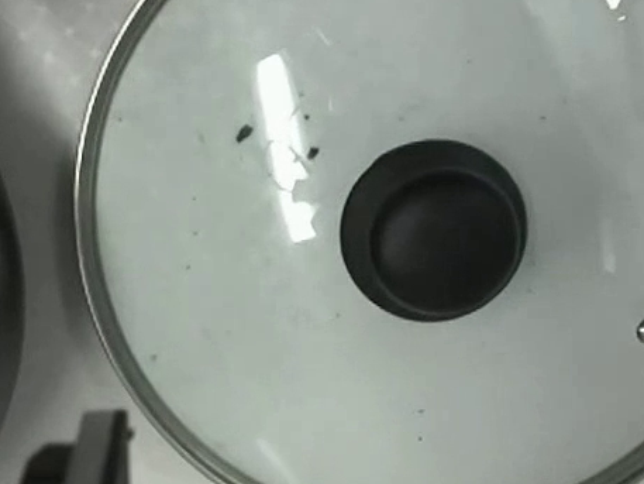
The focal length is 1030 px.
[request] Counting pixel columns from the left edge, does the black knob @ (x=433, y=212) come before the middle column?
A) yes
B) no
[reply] B
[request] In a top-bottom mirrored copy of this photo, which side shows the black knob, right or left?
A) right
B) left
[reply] A
